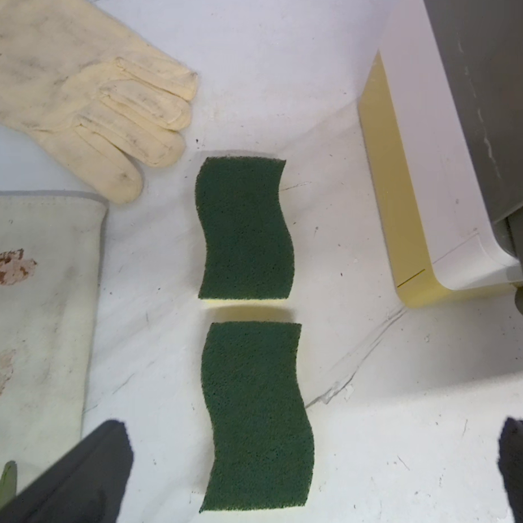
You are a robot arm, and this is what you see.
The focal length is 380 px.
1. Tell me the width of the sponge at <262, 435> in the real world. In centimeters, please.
7 centimeters.
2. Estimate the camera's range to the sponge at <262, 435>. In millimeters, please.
259 millimeters.
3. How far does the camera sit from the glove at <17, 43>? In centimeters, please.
35 centimeters.
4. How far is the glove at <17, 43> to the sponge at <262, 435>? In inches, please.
15 inches.
